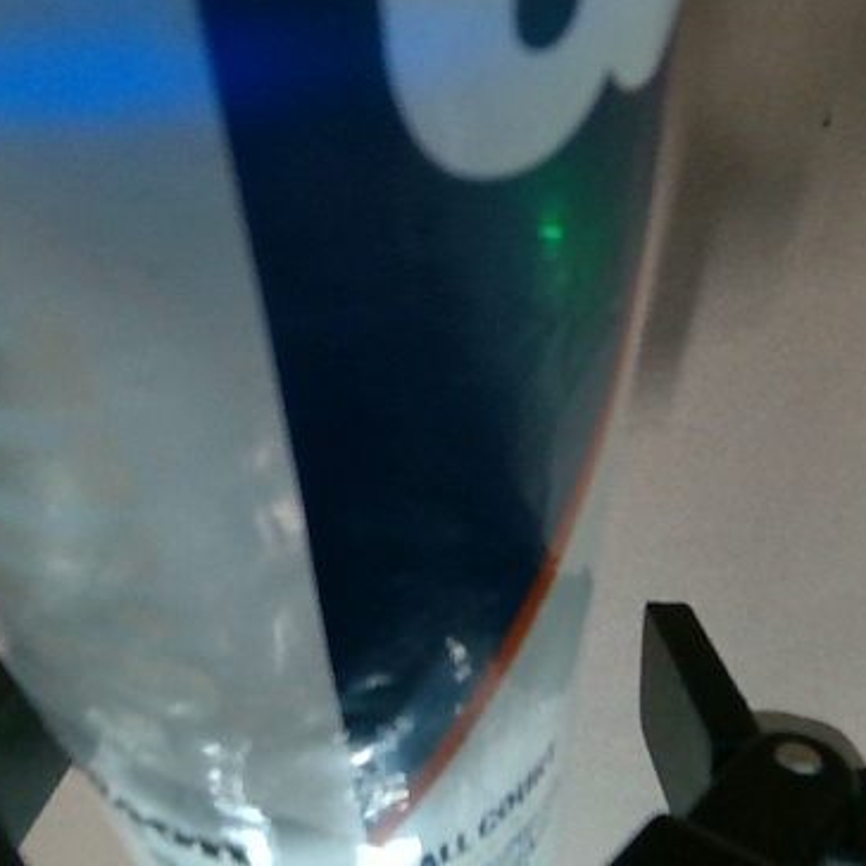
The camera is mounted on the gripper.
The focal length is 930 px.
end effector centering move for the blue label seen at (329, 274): 0 centimeters to the left, then 7 centimeters up
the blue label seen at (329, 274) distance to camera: 11 centimeters
